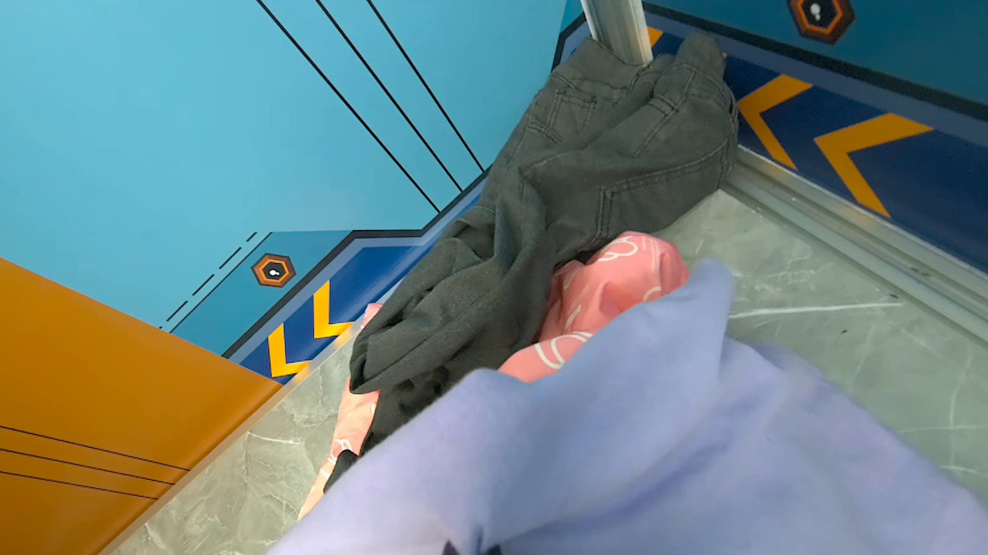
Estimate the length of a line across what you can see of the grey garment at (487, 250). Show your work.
True span ≈ 40.9 cm
Edge pixels: (350, 364), (722, 56)
Apparent span = √((722 - 350)² + (364 - 56)²) = 483 px
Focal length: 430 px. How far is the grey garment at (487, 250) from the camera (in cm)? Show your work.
Distance from the camera = focal length · true span / apparent span = 430 · 40.9 / 483 = 36.4 cm
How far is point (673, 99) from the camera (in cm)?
33.9
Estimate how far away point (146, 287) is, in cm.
46.1
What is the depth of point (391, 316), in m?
0.371
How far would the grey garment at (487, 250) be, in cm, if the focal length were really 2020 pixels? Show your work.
Distance from the camera = focal length · true span / apparent span = 2020 · 40.9 / 483 = 171.1 cm
